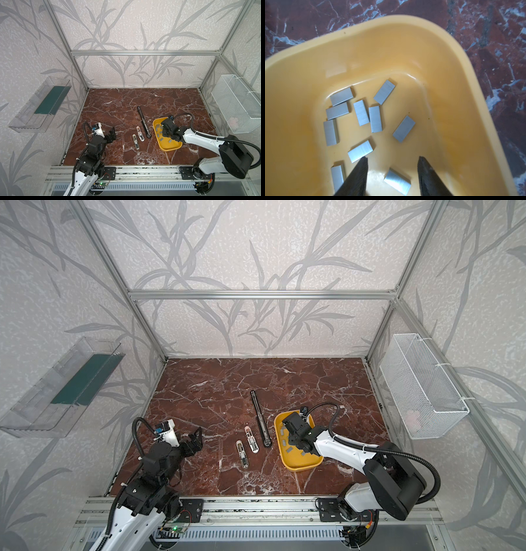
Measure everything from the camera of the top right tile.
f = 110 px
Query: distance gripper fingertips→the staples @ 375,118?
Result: Close to 4.7 cm.
